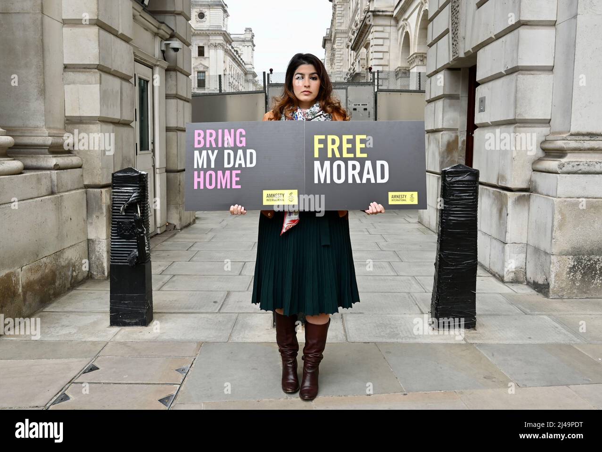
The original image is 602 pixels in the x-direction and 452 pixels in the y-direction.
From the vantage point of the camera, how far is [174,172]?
1116 centimetres

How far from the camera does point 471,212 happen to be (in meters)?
4.91

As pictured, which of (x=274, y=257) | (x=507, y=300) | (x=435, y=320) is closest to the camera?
(x=274, y=257)

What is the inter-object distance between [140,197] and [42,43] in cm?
247

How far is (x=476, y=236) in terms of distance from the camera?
4919 millimetres

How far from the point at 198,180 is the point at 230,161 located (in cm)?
24

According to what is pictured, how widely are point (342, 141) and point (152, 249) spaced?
5819mm

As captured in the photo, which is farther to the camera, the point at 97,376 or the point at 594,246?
the point at 594,246

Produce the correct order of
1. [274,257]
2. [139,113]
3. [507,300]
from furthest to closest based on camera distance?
[139,113], [507,300], [274,257]

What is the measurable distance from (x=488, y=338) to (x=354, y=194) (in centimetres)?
204

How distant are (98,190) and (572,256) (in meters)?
5.48

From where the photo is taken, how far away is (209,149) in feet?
12.2

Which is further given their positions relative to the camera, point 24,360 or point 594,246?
point 594,246

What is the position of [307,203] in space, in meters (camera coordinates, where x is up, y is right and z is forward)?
(0.14, 0.04, 3.60)

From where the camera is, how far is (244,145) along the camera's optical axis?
12.1 ft

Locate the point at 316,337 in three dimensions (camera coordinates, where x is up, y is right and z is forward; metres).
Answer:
(-0.71, 0.10, 3.58)

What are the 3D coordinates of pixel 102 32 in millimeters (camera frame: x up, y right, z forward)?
(2324, -2387, 6726)

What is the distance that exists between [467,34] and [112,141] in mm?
5388

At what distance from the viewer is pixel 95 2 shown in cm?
652

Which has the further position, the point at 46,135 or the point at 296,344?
the point at 46,135

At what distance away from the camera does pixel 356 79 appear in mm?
31605

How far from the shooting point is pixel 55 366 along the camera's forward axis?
160 inches

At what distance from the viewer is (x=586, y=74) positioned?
5.95 meters
